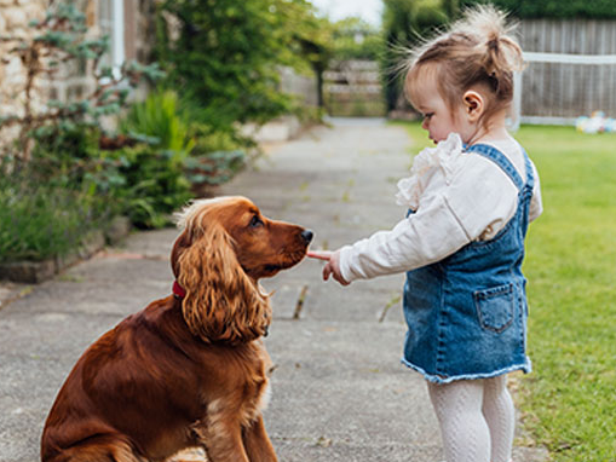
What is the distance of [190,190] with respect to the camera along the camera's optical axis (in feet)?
26.1

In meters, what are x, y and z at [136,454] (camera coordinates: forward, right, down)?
(2.53, -0.49, 0.63)

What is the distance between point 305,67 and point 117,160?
4.32 metres

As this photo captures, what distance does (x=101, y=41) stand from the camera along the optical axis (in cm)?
664

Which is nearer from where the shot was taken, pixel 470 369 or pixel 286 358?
pixel 470 369

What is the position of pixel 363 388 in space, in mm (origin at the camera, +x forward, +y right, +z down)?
(3664, 224, 638)

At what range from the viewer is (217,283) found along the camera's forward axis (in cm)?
239

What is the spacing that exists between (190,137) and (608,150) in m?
7.45

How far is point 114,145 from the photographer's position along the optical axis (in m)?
7.33

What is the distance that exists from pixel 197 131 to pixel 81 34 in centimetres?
214

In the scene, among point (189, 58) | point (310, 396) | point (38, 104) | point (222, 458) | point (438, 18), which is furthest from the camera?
point (438, 18)

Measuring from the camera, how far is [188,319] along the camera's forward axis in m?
2.43

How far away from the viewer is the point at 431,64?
252cm

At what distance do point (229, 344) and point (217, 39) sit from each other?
8.51m

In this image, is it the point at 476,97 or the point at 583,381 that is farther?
the point at 583,381

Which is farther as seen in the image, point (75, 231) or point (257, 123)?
point (257, 123)

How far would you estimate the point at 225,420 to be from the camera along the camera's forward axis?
2.45 meters

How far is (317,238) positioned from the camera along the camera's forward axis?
22.2 feet

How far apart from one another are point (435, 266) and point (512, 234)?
0.75 ft

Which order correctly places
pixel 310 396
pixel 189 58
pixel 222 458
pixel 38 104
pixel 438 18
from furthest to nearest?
pixel 438 18 → pixel 189 58 → pixel 38 104 → pixel 310 396 → pixel 222 458

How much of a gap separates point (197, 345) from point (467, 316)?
748mm

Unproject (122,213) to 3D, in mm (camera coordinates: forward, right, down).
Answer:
(7216, -1494, -142)

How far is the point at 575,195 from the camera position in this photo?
9.05 meters
